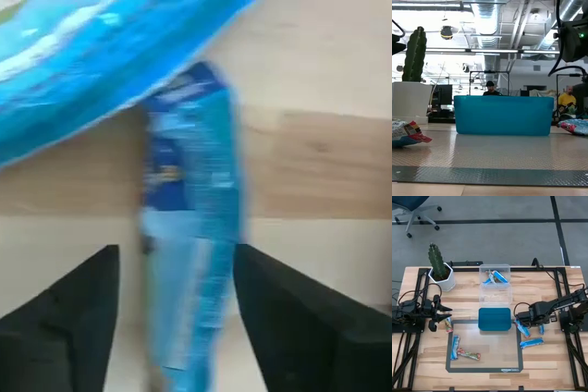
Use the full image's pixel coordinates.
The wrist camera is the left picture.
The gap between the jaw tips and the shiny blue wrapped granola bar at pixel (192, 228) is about 0.4 in.
